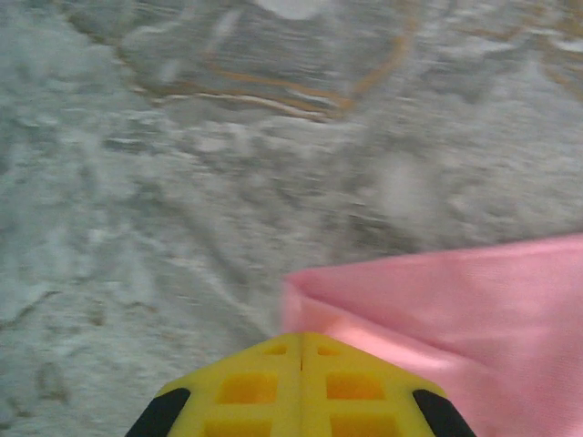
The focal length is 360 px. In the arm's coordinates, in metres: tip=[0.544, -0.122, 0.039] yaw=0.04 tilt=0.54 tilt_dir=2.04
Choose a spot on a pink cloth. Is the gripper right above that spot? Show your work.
Pink cloth: at (485, 322)
Going straight down, the gripper lands at: (311, 339)
Error right in the image ≈ 0.047 m
Error up in the image ≈ 0.007 m
Image right, in the arm's axes = (cos(yaw), sin(yaw)) = (cos(0.04), sin(0.04)) = (0.999, 0.040)
Image up, in the arm's axes = (-sin(yaw), cos(yaw)) = (-0.040, 0.999)
Move = error right * image right + error up * image up = 0.047 * (0.999, 0.040) + 0.007 * (-0.040, 0.999) = (0.047, 0.009) m
Goal = tip + move = (0.544, -0.122) + (0.047, 0.009) = (0.591, -0.113) m
Length of the move = sqrt(0.047^2 + 0.009^2) = 0.048 m
Lined up (within 0.02 m)? 0.048 >= 0.02, so no
